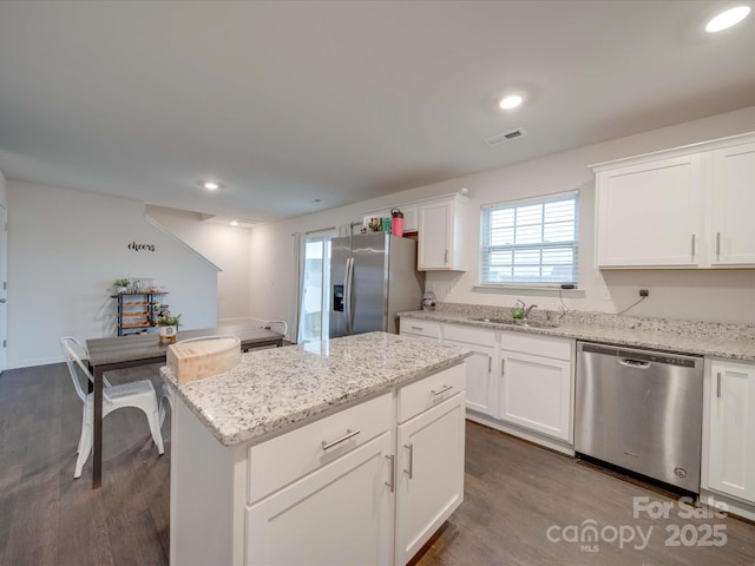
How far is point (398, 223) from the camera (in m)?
3.689
